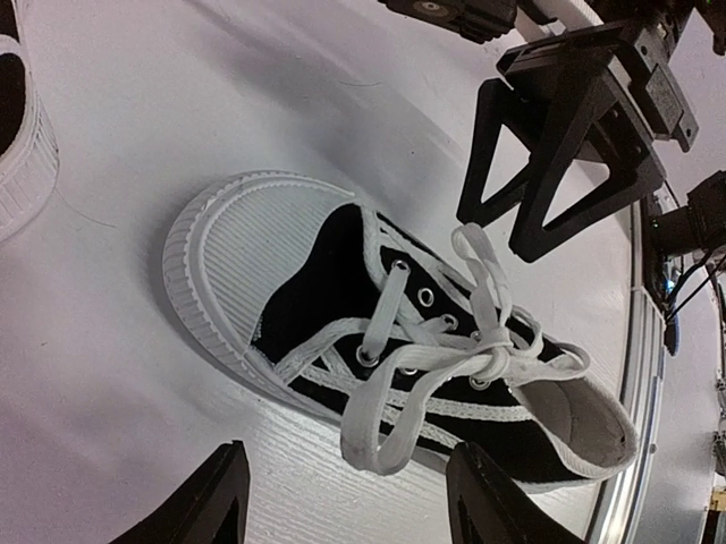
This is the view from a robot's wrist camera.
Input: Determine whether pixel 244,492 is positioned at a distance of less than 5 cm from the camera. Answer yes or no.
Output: No.
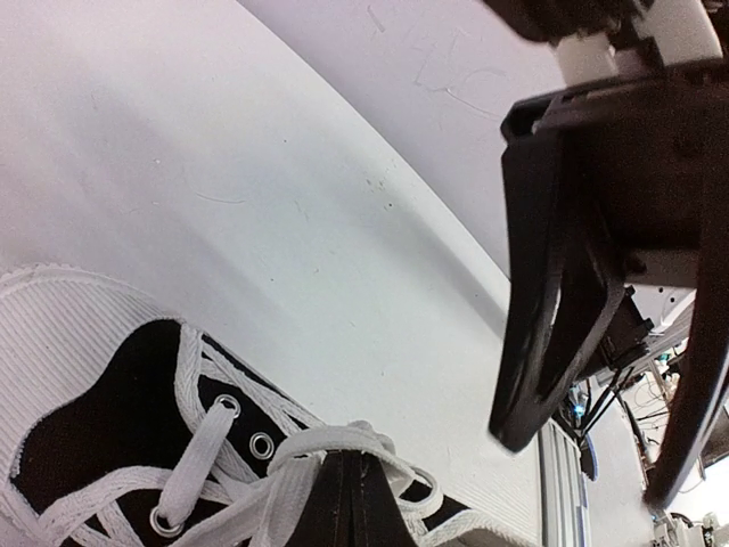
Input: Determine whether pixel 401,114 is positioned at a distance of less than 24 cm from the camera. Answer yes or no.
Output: No.
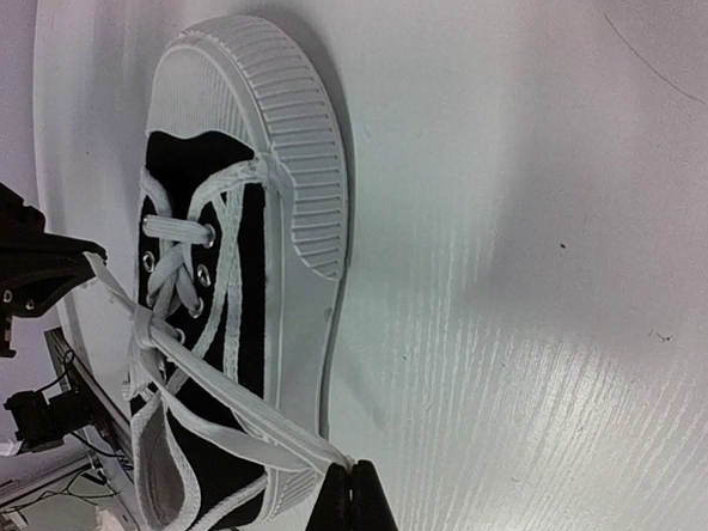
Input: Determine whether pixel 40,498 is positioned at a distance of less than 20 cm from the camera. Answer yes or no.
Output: No.
